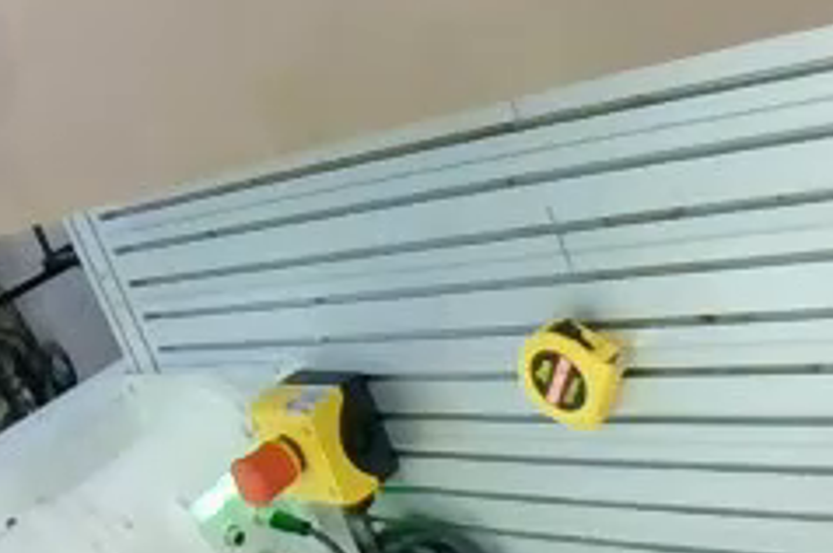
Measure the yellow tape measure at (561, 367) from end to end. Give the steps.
True size ~ 6.0 cm
Edges: (522, 348), (613, 394)
Apparent size = sqrt((613 - 522)**2 + (394 - 348)**2) = 102 px
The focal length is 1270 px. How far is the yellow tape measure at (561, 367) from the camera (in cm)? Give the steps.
Distance = focal length * true size / apparent size = 1270 * 6.0 / 102 = 74.7 cm
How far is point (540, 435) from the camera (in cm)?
78.0
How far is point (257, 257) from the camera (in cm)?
89.3
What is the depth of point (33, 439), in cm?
213.6
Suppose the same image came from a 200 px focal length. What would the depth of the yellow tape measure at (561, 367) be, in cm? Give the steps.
Distance = focal length * true size / apparent size = 200 * 6.0 / 102 = 11.8 cm
